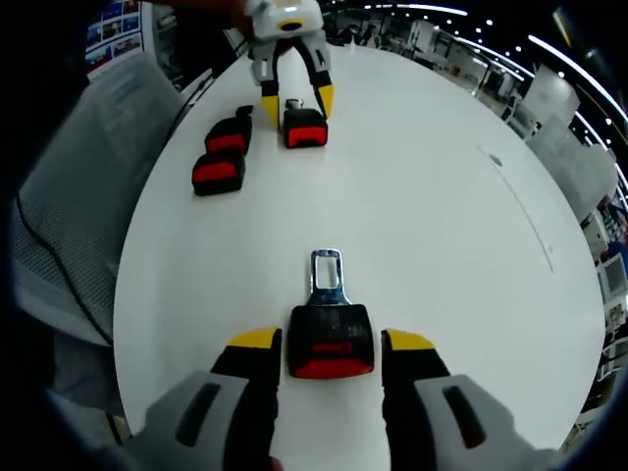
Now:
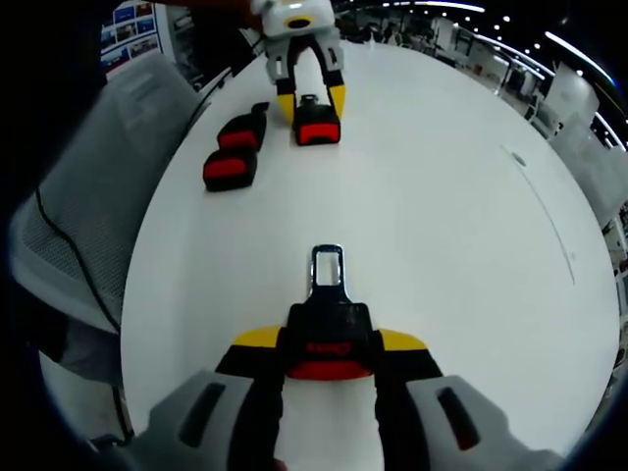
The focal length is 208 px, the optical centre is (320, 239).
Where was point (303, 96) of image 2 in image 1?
[287, 100]
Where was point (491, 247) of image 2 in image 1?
[474, 245]
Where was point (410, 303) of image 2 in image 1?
[401, 300]
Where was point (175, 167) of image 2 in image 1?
[160, 171]
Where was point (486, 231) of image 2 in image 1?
[469, 229]
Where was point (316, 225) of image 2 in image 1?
[307, 228]
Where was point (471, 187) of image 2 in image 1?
[453, 188]
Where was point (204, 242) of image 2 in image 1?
[195, 248]
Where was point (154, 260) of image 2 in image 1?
[143, 268]
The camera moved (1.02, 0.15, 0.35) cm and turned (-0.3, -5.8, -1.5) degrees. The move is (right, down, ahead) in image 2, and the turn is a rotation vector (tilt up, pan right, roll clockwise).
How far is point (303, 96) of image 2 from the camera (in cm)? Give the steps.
Match in image 1: (287, 100)
Lens distortion: too large to triangulate
Depth ≈ 28.2 cm
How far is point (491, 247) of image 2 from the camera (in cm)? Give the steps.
Match in image 1: (474, 245)
Lens distortion: too large to triangulate
Depth ≈ 15.6 cm
